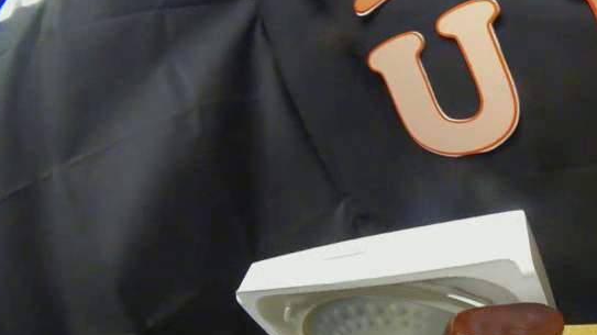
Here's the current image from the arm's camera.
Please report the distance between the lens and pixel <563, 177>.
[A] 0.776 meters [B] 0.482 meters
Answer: [B]
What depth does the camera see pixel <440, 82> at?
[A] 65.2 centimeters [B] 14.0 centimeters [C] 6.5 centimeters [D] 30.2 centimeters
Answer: [A]
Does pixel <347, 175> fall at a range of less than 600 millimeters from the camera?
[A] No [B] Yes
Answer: [A]
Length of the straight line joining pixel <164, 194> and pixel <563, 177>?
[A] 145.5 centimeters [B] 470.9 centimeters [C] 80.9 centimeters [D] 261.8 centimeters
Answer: [C]
